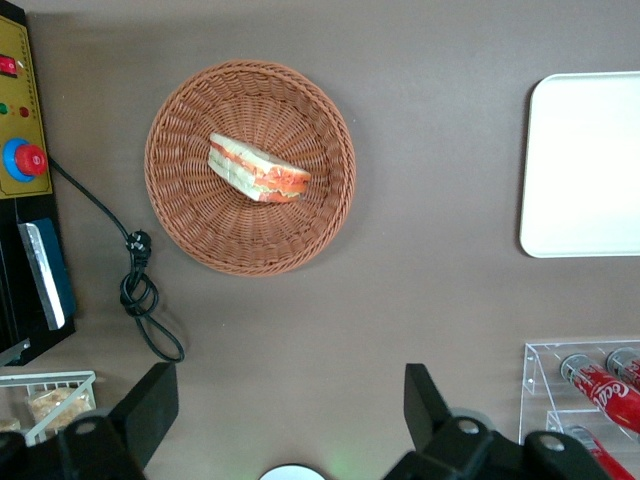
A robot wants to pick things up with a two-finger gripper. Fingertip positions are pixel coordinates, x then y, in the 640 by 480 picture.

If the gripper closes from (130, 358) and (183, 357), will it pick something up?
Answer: No

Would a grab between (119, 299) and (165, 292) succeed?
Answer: Yes

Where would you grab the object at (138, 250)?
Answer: [[115, 288], [169, 297]]

